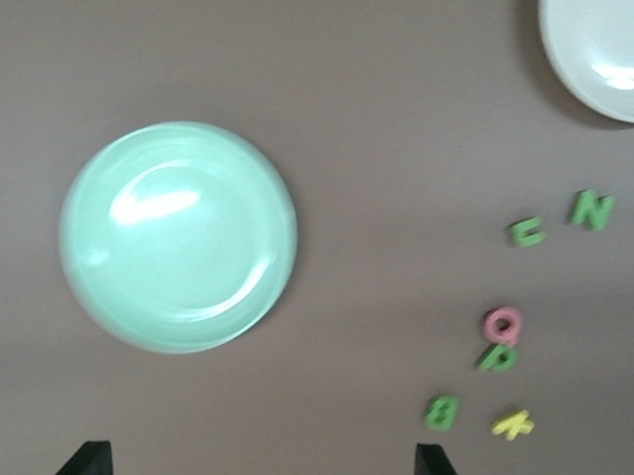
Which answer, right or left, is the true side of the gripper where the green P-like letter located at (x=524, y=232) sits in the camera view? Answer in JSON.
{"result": "right"}
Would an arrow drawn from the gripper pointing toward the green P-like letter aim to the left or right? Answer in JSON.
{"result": "right"}
